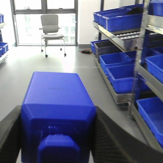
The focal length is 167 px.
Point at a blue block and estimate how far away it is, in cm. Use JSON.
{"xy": [58, 92], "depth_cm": 11.6}
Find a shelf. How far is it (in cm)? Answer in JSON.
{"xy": [122, 37], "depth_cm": 170.8}
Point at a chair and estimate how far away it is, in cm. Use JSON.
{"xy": [51, 25], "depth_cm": 407.4}
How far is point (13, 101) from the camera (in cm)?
207.9
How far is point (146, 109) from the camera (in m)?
1.443
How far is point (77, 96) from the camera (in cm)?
11.2
